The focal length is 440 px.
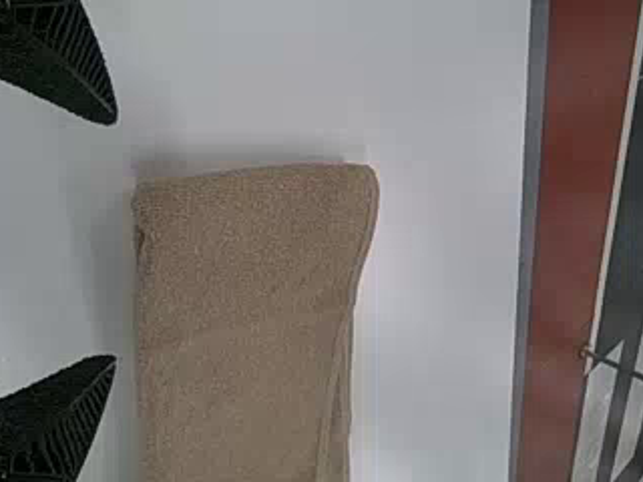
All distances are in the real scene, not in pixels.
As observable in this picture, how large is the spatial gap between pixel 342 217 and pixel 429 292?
7.15 inches

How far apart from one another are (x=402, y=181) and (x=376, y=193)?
2.53 inches

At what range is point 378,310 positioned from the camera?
419 mm

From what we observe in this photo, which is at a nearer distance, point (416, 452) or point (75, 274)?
point (75, 274)

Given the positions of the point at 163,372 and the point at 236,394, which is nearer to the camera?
the point at 163,372

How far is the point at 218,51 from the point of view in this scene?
25.9 cm

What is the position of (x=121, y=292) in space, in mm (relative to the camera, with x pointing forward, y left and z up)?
(263, 125, -32)

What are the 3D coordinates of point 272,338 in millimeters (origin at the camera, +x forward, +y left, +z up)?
(323, 37, -73)

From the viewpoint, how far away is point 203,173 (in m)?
0.28

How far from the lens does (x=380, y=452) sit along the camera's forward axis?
0.49 meters

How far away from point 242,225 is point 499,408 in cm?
54.2

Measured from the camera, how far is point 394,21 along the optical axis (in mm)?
334

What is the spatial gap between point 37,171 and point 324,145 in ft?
0.62

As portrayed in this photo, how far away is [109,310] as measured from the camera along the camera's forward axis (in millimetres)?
261

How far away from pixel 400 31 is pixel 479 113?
131mm

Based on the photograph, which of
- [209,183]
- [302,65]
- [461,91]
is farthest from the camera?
[461,91]

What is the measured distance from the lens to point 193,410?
0.30m

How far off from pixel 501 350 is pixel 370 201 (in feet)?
1.24

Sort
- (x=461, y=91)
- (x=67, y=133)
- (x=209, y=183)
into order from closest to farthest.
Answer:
1. (x=67, y=133)
2. (x=209, y=183)
3. (x=461, y=91)

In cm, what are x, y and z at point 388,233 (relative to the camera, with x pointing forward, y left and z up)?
(39.7, -6.0, 0.6)

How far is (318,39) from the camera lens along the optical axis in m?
0.30

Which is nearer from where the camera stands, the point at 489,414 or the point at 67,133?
the point at 67,133

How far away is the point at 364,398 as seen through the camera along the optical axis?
1.461ft
